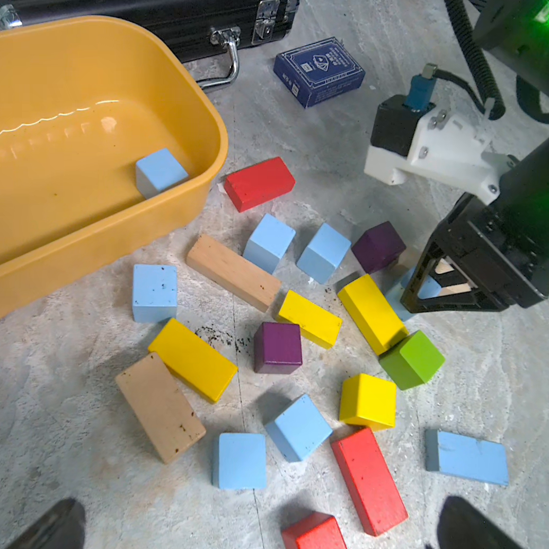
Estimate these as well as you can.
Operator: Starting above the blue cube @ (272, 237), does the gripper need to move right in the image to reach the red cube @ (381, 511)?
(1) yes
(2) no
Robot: 1
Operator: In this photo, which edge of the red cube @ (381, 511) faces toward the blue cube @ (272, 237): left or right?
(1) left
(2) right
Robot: 1
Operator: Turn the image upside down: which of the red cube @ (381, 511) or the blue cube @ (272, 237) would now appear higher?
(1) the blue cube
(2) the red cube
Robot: 2
